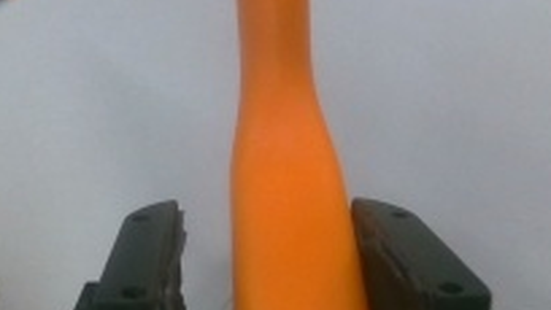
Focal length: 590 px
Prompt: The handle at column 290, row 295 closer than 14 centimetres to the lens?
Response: yes

